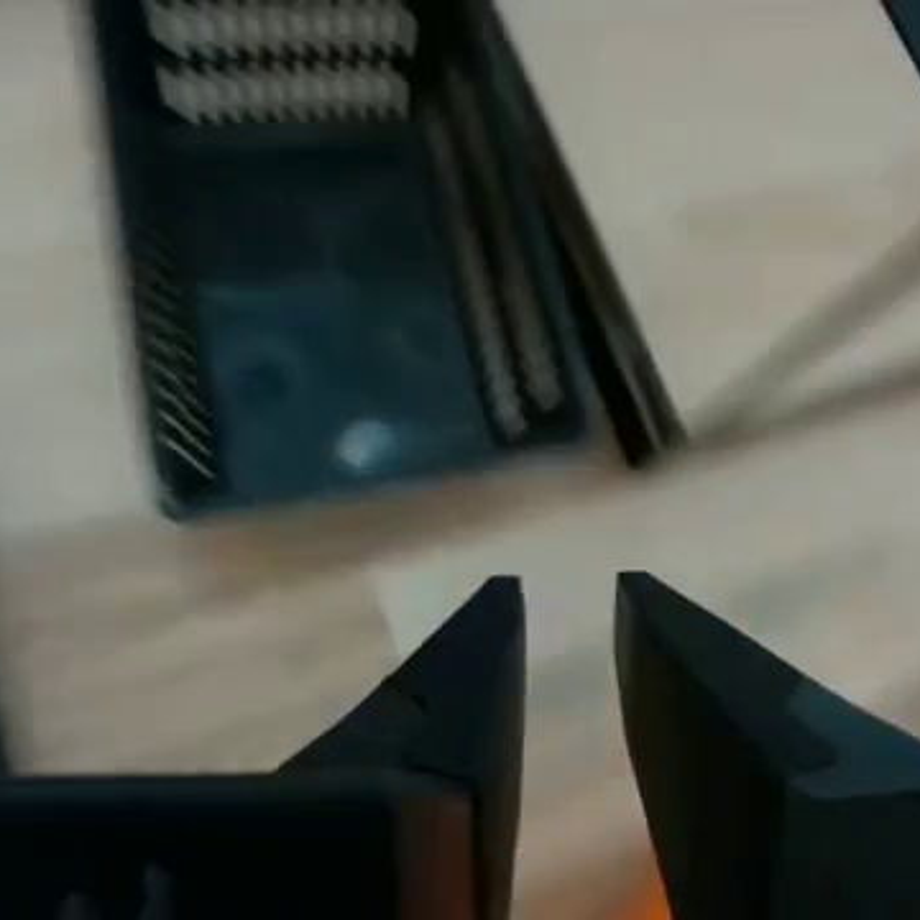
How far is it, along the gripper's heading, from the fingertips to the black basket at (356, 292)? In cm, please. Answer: Approx. 18.0 cm.
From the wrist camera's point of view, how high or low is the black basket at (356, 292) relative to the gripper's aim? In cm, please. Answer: Up 1.7 cm.
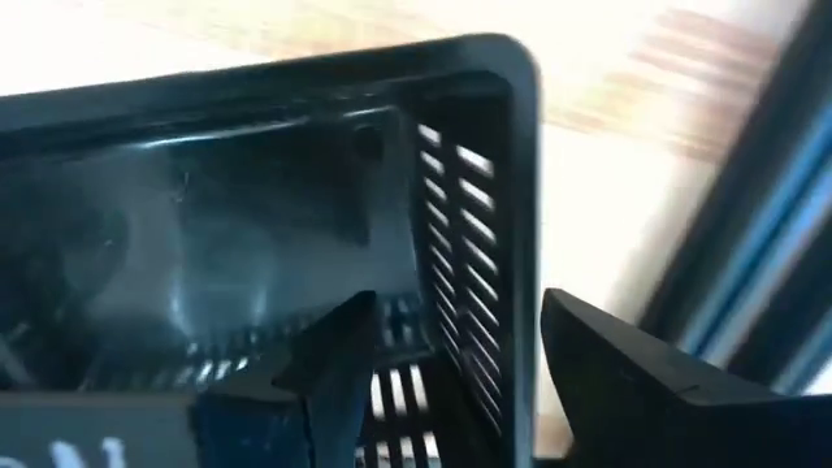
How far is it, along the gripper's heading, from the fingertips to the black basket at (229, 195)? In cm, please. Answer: Approx. 2.9 cm.
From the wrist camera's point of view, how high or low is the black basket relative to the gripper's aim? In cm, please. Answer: Up 2.2 cm.
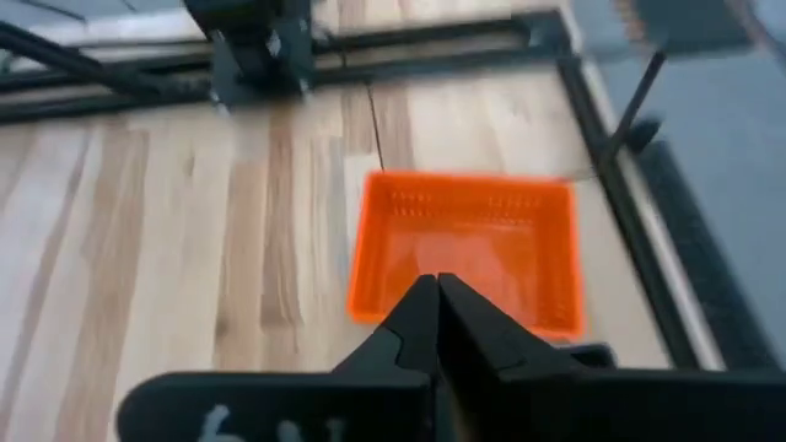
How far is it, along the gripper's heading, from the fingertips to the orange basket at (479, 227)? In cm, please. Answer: Approx. 24.1 cm.
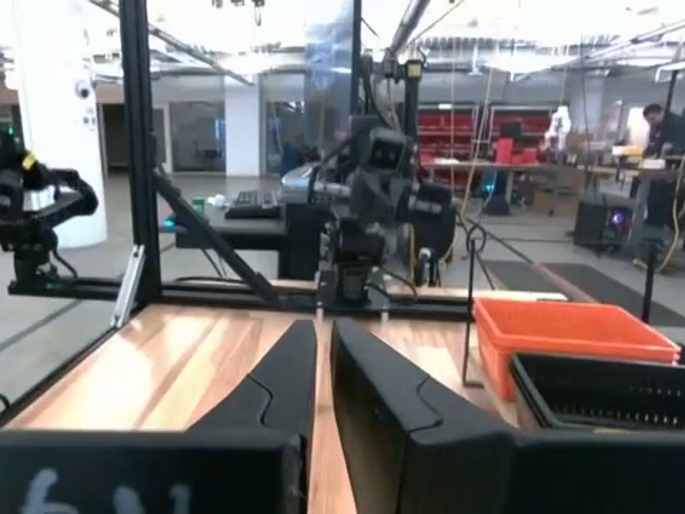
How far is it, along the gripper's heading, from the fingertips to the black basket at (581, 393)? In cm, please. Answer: Approx. 24.4 cm.
